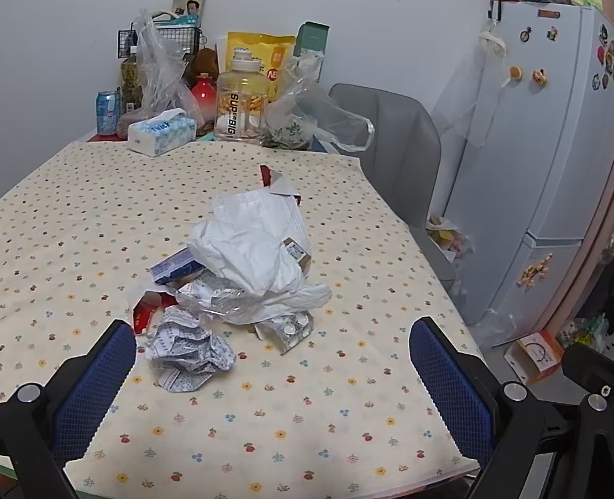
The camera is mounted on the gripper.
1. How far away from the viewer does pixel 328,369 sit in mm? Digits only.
288
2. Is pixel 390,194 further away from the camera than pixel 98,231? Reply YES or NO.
YES
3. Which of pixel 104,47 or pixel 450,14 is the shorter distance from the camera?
pixel 104,47
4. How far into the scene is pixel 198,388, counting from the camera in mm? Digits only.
246
